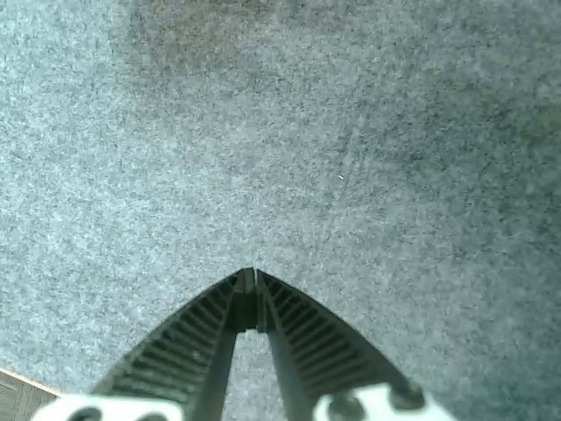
the point at <125, 121> distance to camera ... 10.4 inches.
dist the point at <442, 217> to the point at <441, 344> ... 3.2 inches.
distance from camera to the point at <337, 219> ... 9.9 inches.
the point at <191, 247> depth ... 10.6 inches.
camera depth of the point at <469, 313> ... 9.8 inches.
the point at <441, 344> z distance from camera ... 9.9 inches.
estimated depth of the point at <442, 217> ... 9.6 inches.
direct distance the point at <125, 121>–the point at <191, 247> ... 3.7 inches.
